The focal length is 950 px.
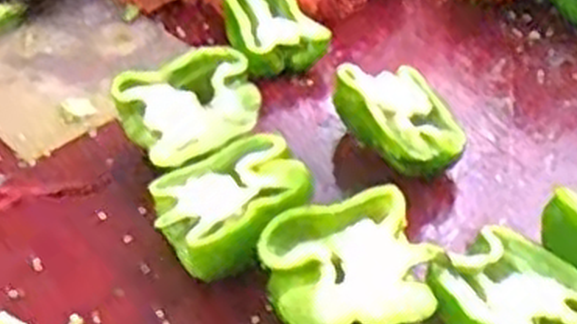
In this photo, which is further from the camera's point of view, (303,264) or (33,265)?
(33,265)

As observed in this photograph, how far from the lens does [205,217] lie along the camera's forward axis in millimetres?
595

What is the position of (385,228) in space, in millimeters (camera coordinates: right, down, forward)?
(59, 40, 574)

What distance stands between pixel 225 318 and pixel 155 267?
0.073 m

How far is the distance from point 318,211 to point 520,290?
0.130 meters

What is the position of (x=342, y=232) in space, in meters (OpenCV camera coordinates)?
(0.033, 0.043, 0.575)

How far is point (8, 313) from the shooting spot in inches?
24.10

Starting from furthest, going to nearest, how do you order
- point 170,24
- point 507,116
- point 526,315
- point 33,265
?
1. point 170,24
2. point 507,116
3. point 33,265
4. point 526,315

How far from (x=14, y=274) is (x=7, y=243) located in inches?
1.40

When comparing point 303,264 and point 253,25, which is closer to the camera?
point 303,264

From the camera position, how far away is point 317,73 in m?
0.796

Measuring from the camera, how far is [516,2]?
842 millimetres

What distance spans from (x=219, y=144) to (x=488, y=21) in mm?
292

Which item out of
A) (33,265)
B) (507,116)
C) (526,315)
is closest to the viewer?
(526,315)

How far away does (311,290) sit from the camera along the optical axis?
1.819 feet

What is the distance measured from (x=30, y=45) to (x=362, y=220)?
46.9 centimetres

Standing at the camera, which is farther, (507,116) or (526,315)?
(507,116)

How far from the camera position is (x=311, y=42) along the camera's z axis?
0.791 meters

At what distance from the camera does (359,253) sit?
567 mm

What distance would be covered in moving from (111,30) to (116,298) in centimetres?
34.0

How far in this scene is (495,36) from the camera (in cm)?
82.9

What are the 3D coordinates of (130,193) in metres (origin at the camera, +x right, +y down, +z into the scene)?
(-0.113, 0.023, 0.685)

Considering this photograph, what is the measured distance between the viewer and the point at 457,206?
27.35 inches
